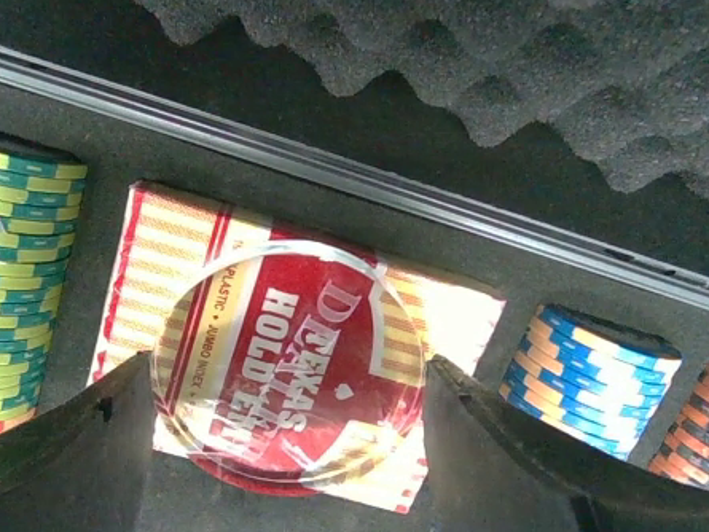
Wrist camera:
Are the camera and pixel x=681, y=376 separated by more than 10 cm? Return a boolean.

true

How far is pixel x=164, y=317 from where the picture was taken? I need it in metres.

about 0.141 m

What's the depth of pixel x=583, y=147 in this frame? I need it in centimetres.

about 12.4 cm

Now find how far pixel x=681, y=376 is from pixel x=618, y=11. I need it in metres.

about 0.125 m

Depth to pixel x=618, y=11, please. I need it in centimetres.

about 8.0 cm

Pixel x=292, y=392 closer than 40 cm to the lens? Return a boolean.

true

